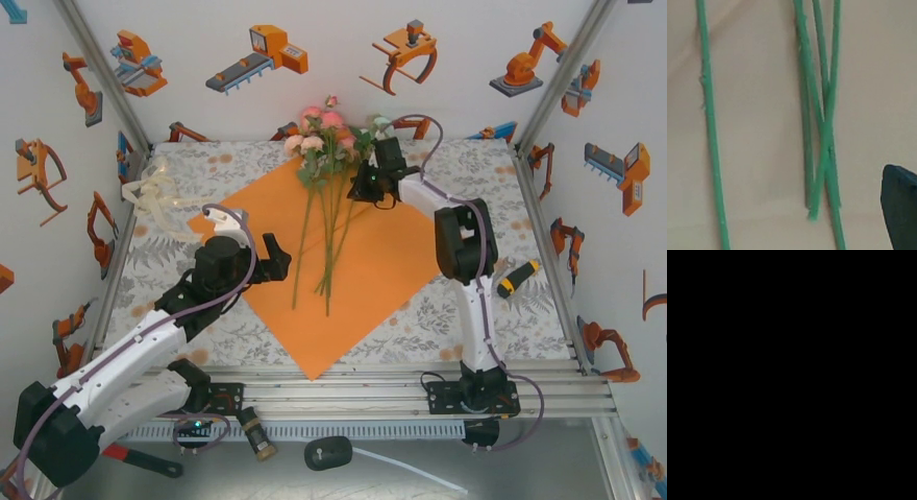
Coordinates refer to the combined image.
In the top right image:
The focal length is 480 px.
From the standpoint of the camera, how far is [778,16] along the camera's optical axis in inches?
13.69

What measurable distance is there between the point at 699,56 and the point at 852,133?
0.12m

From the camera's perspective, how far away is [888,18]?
0.39 meters

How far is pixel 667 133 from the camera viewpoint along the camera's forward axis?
29.5 centimetres

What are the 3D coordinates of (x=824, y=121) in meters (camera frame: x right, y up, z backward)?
(0.022, 0.003, -0.346)

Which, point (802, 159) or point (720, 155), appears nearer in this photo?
point (720, 155)

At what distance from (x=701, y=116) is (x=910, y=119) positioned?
16.8 centimetres

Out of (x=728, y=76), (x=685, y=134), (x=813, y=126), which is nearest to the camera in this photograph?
(x=685, y=134)

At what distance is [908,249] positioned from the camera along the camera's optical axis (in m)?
0.13

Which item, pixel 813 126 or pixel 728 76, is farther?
pixel 813 126

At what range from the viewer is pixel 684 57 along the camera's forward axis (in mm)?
309

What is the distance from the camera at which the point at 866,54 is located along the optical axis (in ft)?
1.24

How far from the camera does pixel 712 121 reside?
12.13 inches

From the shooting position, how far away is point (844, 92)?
0.36m

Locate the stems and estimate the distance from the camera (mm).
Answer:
[704, 39], 315 mm

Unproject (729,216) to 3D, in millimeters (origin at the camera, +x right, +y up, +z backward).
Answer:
(-40, -58, -304)

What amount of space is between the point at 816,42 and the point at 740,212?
0.14 meters

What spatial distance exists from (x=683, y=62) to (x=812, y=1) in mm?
115
